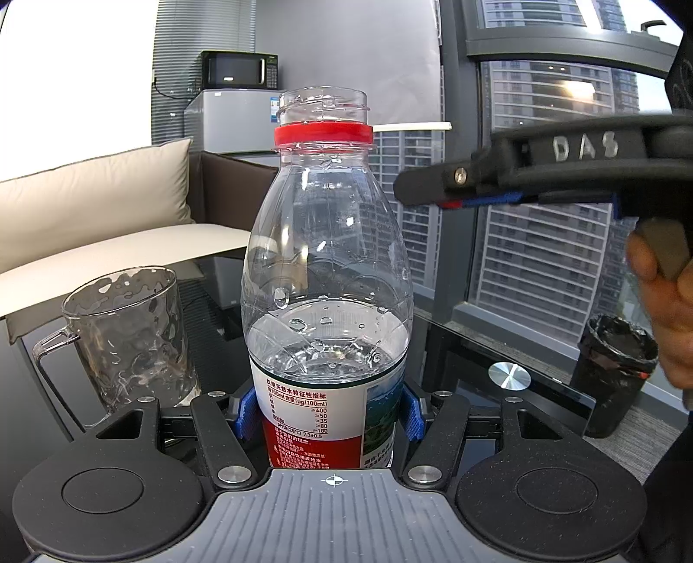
Give the depth of point (157, 360) relative to the camera. (Unit: centimetres) Return JSON. Answer: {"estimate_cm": 16.9}
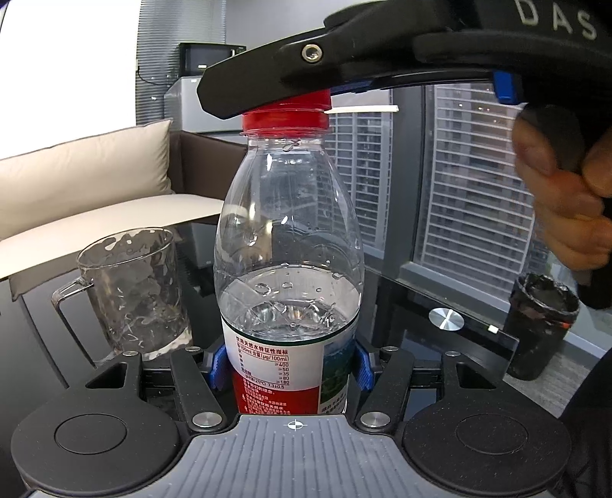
Give the depth of point (492, 235) relative to the camera. (Unit: centimetres) Return JSON. Answer: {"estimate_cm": 98.2}
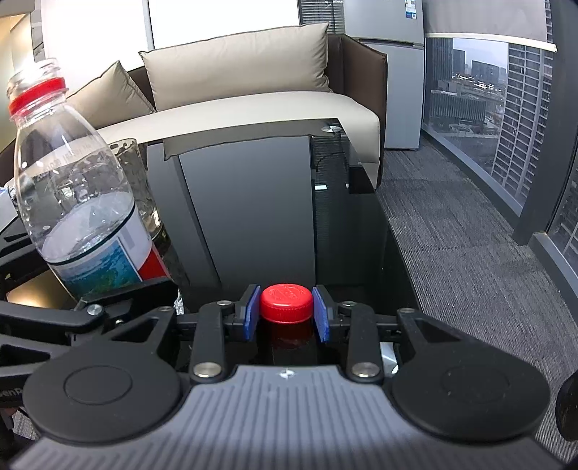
Give the depth of point (89, 137) relative to the camera. (Unit: centimetres) Return JSON. Answer: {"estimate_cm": 9.3}
